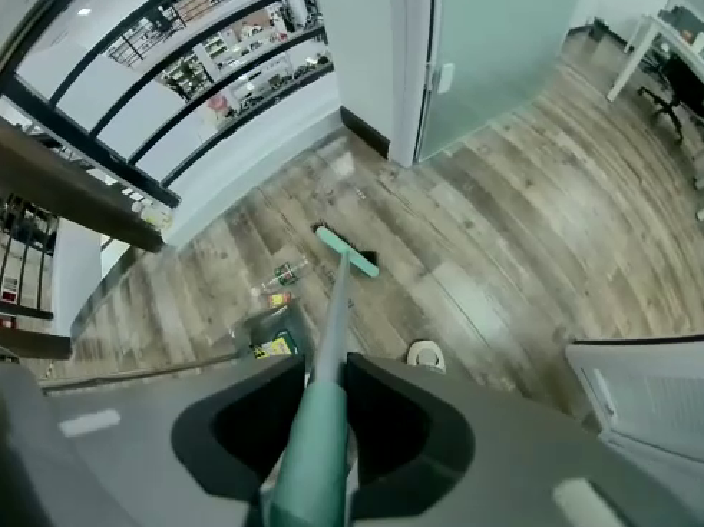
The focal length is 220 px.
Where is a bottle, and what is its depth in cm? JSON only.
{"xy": [287, 272], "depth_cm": 79.6}
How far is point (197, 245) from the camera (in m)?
0.95
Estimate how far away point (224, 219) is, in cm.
95.5
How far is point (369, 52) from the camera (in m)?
0.51
